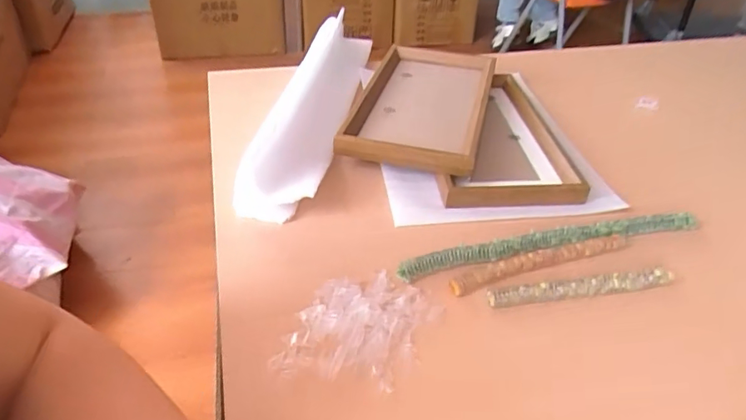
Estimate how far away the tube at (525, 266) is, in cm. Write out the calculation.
Endpoints: (449, 288), (624, 236)
Real size ≈ 16.2 cm
Size in the image = √((624 - 449)² + (288 - 236)²) = 183 px
Focal length ≈ 530 px
Depth = focal length · real size / size in the image = 530 · 16.2 / 183 = 46.9 cm
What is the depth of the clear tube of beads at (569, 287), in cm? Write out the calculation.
Endpoints: (487, 298), (673, 275)
Real size ≈ 15.8 cm
Size in the image = √((673 - 487)² + (298 - 275)²) = 187 px
Depth = focal length · real size / size in the image = 530 · 15.8 / 187 = 44.8 cm
